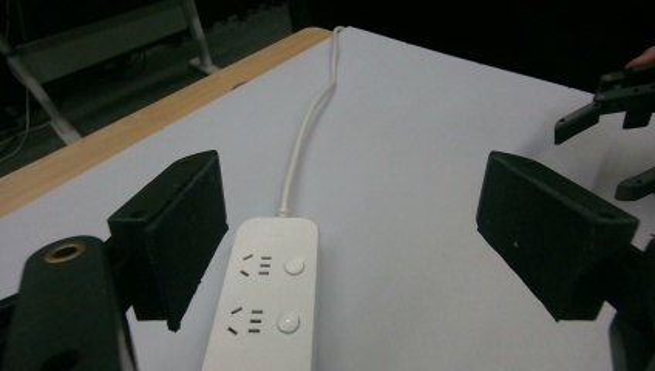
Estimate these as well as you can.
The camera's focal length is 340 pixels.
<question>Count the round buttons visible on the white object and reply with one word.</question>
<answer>Two</answer>
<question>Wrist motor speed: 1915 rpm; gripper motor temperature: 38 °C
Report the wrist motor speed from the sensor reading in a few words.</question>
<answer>1915 rpm</answer>
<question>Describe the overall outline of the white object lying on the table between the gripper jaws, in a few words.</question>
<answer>Rectangular with rounded corners</answer>
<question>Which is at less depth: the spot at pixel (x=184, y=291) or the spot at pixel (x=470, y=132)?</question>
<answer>The spot at pixel (x=184, y=291).</answer>
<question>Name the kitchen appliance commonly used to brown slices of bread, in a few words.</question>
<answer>A toaster</answer>
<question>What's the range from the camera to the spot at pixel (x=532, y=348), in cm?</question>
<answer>About 24cm.</answer>
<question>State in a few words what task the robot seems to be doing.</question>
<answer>Handling a power strip</answer>
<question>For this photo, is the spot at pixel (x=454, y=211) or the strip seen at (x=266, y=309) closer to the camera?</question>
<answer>The strip seen at (x=266, y=309).</answer>
